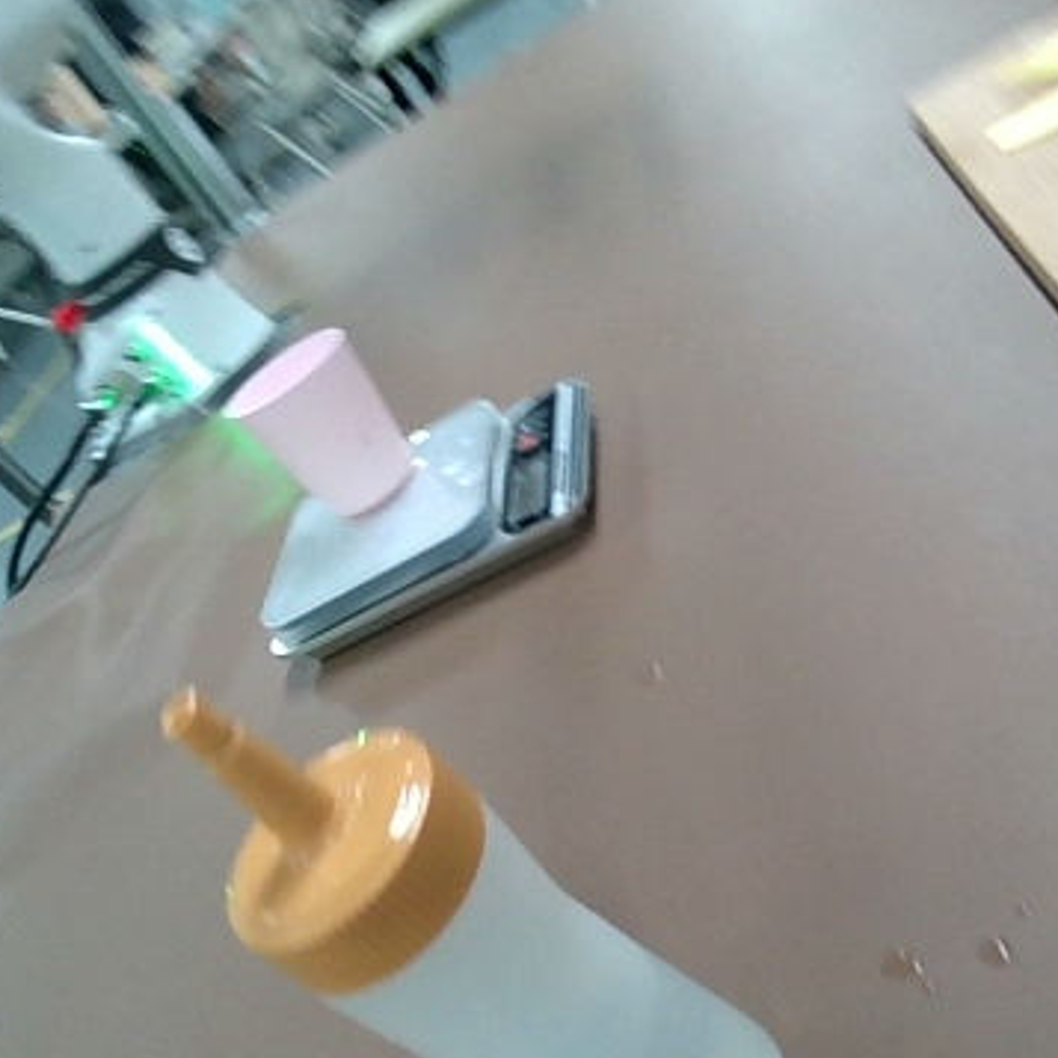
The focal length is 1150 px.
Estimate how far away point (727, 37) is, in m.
1.11
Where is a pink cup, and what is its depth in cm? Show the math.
Location: (318, 410)
Edge pixels: (269, 358), (399, 488)
Apparent span = √((399 − 269)² + (488 − 358)²) = 184 px
True span ≈ 10.4 cm
Depth = focal length × true span ÷ apparent span = 1150 × 10.4 ÷ 184 = 65.0 cm
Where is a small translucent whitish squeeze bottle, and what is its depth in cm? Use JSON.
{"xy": [383, 884], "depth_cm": 21.1}
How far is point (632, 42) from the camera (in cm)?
129.6
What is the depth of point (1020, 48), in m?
0.69
